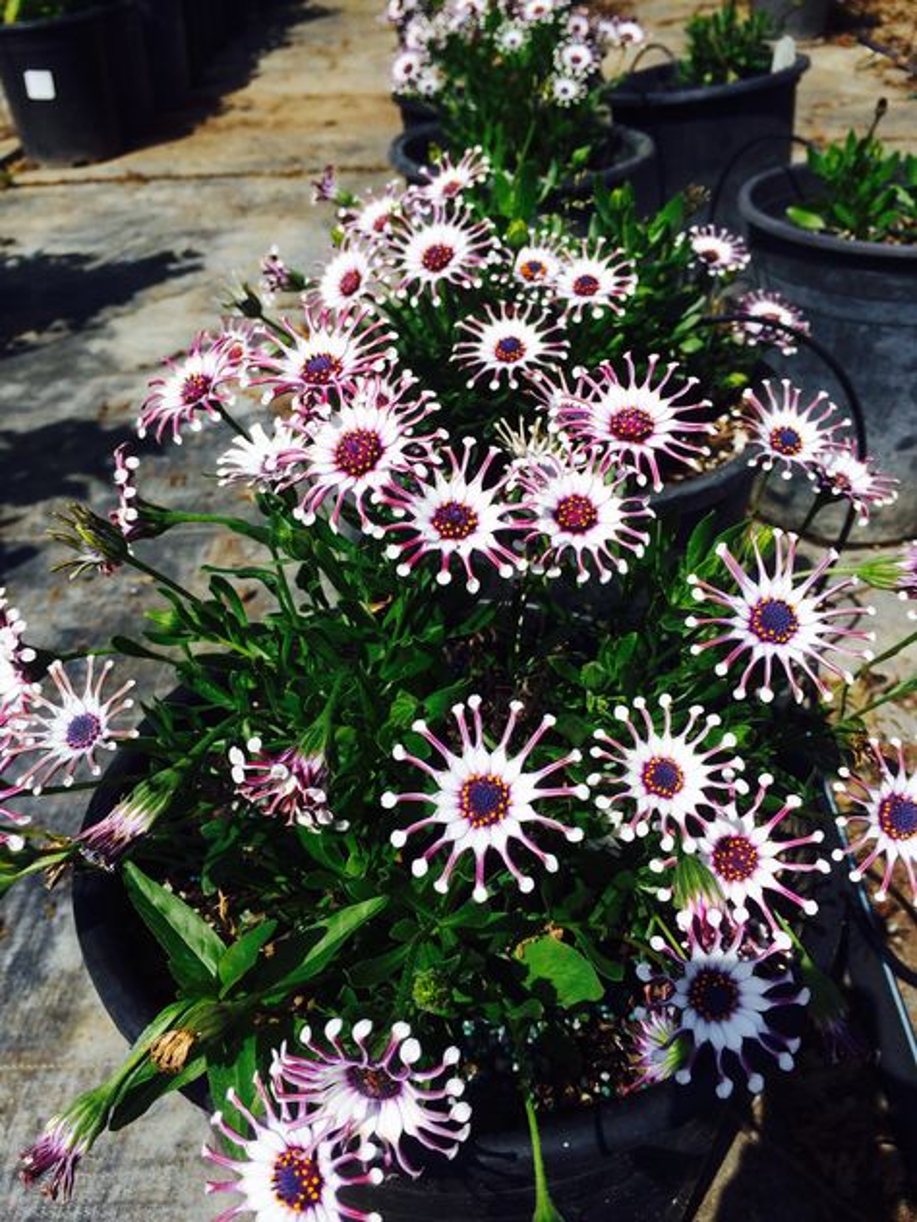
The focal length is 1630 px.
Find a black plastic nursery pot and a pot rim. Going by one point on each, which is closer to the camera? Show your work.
Black plastic nursery pot: at (608, 174), depth ~ 170.0 cm
Pot rim: at (705, 89), depth ~ 192.3 cm
Comparison: 170.0 < 192.3
Answer: black plastic nursery pot
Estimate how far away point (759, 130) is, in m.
1.99
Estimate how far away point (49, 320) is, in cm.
198.9
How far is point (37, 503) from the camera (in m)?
1.65
